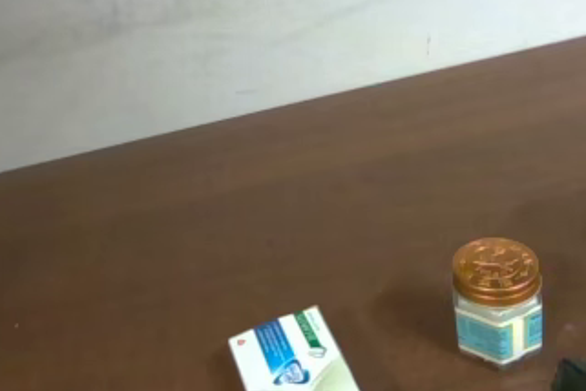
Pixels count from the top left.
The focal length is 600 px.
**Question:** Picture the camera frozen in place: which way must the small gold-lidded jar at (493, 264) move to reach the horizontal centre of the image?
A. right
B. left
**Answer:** B

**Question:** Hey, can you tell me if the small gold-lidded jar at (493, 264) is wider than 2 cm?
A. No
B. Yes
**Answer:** B

